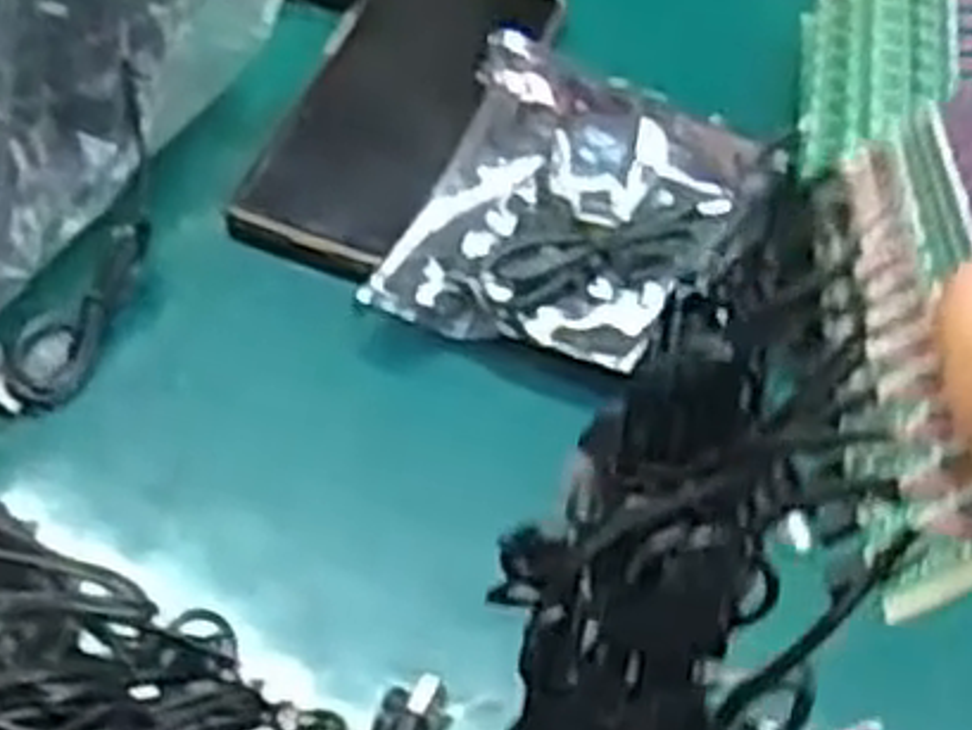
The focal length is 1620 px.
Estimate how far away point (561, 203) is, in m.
0.565
